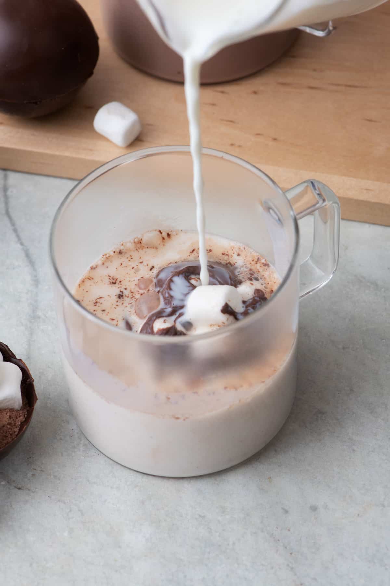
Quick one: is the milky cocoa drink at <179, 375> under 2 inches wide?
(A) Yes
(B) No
B
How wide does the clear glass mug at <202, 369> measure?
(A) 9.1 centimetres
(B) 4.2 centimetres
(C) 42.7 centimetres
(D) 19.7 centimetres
A
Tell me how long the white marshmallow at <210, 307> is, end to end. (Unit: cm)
2.3 centimetres
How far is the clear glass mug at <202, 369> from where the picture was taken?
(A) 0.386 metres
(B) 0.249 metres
A
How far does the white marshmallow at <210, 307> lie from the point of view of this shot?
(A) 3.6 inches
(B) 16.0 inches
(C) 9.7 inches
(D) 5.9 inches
B
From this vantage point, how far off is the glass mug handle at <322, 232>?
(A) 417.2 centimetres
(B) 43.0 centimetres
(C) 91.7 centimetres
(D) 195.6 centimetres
B
